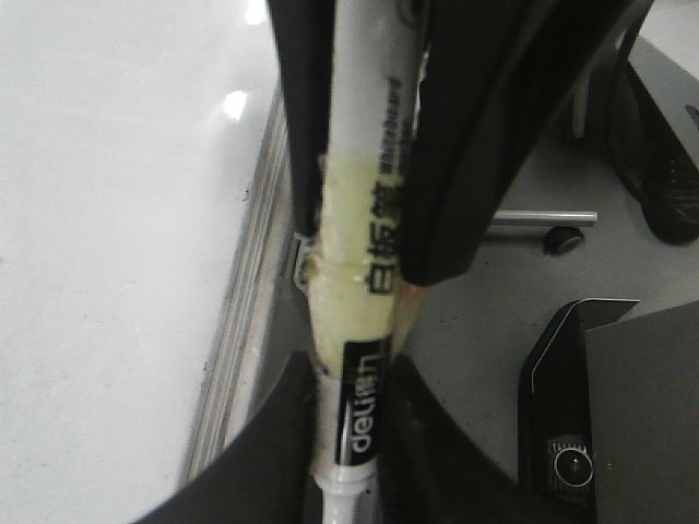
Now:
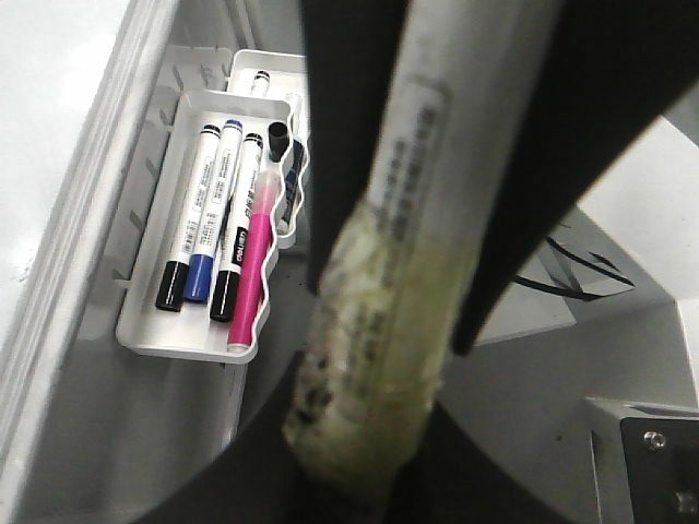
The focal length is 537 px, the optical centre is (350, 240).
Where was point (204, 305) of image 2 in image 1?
hidden
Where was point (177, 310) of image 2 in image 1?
hidden
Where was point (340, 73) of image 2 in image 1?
moved
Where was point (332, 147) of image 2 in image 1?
moved
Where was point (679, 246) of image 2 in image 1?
out of view
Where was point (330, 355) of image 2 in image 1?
moved
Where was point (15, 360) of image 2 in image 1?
[245, 267]
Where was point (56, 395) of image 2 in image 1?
[278, 298]
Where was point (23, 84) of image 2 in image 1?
[230, 35]
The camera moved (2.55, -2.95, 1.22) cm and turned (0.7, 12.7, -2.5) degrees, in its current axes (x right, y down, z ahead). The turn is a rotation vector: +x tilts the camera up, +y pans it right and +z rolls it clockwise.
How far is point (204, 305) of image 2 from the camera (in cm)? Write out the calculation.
Match in image 1: hidden, so can't triangulate
Depth by eye ≈ 35.9 cm
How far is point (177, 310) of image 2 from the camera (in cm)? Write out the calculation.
Match in image 1: hidden, so can't triangulate
Depth by eye ≈ 35.6 cm
